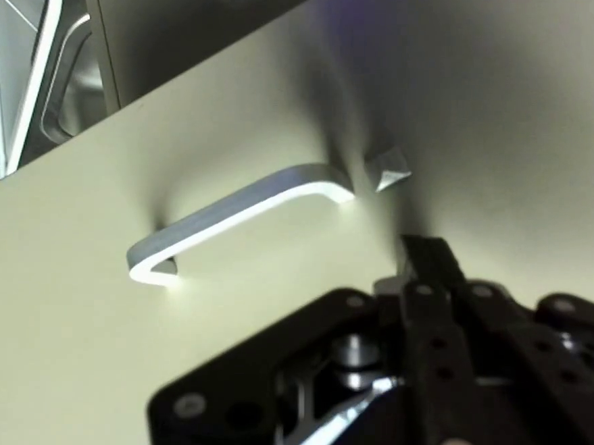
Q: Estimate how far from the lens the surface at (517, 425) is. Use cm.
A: About 8.3 centimeters
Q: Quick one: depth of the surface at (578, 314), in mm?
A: About 112 millimeters
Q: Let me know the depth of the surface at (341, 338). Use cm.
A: About 11.1 centimeters
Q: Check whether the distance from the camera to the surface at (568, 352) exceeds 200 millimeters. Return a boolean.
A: False
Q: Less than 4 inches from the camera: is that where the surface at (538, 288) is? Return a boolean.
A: False
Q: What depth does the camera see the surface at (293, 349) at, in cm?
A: About 10.1 centimeters
